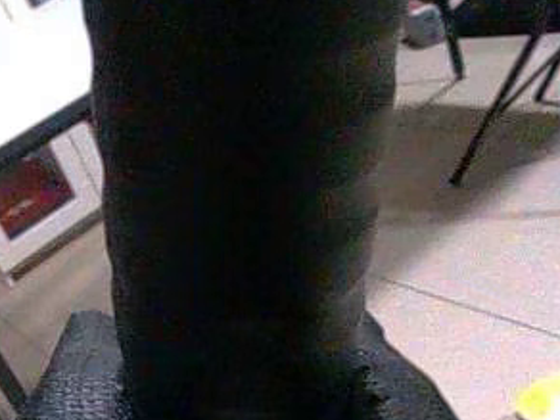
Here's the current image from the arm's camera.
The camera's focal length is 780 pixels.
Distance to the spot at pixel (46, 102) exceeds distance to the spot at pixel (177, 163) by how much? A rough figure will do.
35 inches.
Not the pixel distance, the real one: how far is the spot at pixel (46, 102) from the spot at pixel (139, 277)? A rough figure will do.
37 inches
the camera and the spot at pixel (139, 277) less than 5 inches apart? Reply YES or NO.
YES
